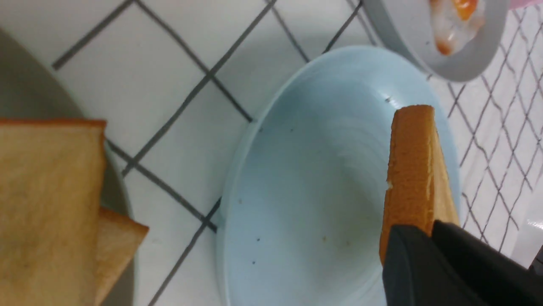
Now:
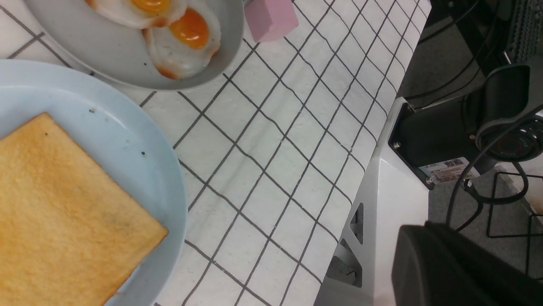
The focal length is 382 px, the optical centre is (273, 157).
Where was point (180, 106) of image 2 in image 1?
[445, 91]
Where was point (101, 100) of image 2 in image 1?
[405, 92]
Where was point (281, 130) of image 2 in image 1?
[505, 115]
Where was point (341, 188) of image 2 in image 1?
[532, 177]
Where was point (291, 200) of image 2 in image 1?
[502, 193]
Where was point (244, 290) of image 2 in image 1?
hidden
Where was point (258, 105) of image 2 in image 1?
[494, 86]
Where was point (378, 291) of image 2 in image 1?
hidden
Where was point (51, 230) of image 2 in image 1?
hidden
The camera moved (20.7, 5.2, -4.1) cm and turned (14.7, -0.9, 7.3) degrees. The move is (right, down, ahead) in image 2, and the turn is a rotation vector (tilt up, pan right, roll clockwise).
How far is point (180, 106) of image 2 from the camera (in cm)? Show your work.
In image 1: (445, 91)
Lens distortion: small
With the camera's turn undone = (445, 91) rotated by (-14.7, 0.9, -7.3) degrees = (446, 168)
Disparity in x = 446 - 180 = 266 px
Pixels from centre = 446 - 273 = 173 px
Depth = (focal length · move right - pixels from centre · move ahead) / disparity = (382 · 20.7 - 173 · (-4.1)) / 266 = (7907.4 - (-709.3)) / 266 = 8616.7 / 266 = 32.4 cm
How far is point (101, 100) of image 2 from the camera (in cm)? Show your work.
In image 1: (405, 92)
Lens distortion: small
With the camera's turn undone = (405, 92) rotated by (-14.7, 0.9, -7.3) degrees = (407, 174)
Disparity in x = 407 - 101 = 306 px
Pixels from centre = 407 - 273 = 134 px
Depth = (focal length · move right - pixels from centre · move ahead) / disparity = (382 · 20.7 - 134 · (-4.1)) / 306 = (7907.4 - (-549.4)) / 306 = 8456.8 / 306 = 27.6 cm
